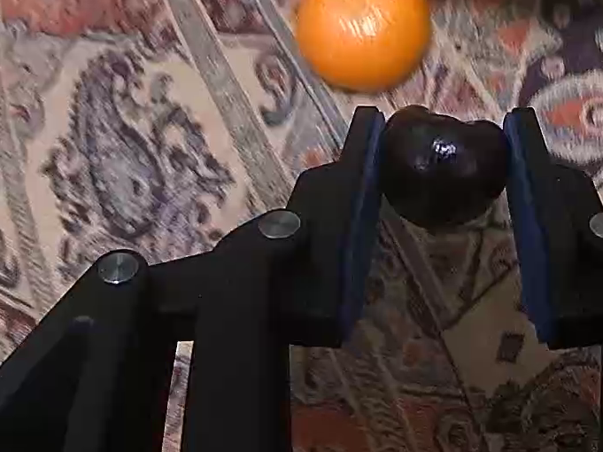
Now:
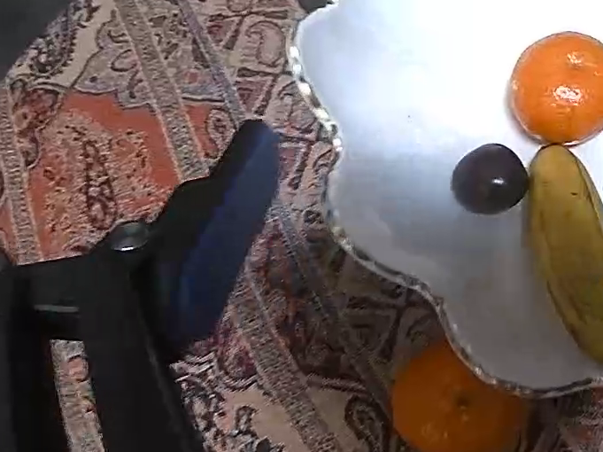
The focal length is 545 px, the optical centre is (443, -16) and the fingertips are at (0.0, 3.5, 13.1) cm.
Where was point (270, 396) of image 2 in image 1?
[187, 61]
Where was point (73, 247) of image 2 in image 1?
out of view
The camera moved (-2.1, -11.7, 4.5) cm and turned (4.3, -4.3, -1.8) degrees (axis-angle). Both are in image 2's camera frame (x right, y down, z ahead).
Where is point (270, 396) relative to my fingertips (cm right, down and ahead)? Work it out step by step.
Match in image 1: (187, 61)
Lens distortion: too large to triangulate
Estimated depth ≈ 15.9 cm
Right of the camera ≈ -6.7 cm
Down from the camera ≈ 16.0 cm
From the fingertips = (right, down, depth) - fingertips = (-6.7, 16.0, 15.9) - (0.0, 3.5, 13.1) = (-6.7, 12.5, 2.8) cm
Would closing now pinch that exact spot? no
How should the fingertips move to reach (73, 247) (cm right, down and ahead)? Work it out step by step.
Match in image 1: out of view, so can't triangulate
Estimated depth ≈ 19.1 cm
Right of the camera ≈ -17.4 cm
Down from the camera ≈ 12.4 cm
From the fingertips = (right, down, depth) - fingertips = (-17.4, 12.4, 19.1) - (0.0, 3.5, 13.1) = (-17.4, 8.9, 6.0) cm
Would closing now pinch that exact spot? no
